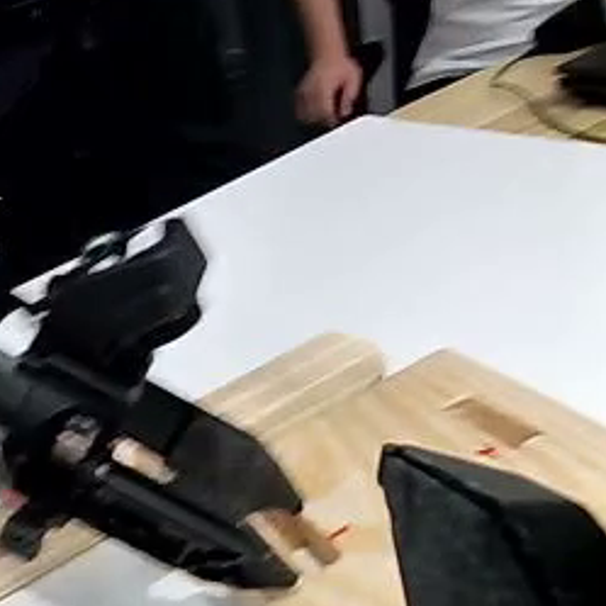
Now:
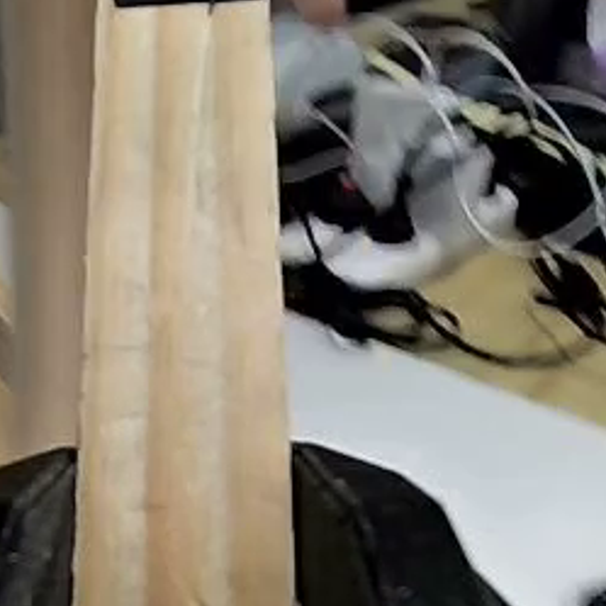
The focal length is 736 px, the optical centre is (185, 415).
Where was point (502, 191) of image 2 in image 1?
out of view
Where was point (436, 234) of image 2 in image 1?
out of view
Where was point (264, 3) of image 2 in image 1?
moved
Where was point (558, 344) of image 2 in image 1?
out of view
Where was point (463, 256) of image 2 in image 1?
out of view
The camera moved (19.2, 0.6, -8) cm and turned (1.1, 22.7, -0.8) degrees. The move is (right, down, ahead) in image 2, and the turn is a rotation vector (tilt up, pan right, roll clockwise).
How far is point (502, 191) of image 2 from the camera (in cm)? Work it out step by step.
Same point in image 1: out of view, so can't triangulate
Estimated depth ~ 59.8 cm
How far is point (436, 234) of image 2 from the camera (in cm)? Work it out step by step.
Same point in image 1: out of view, so can't triangulate
Estimated depth ~ 56.8 cm
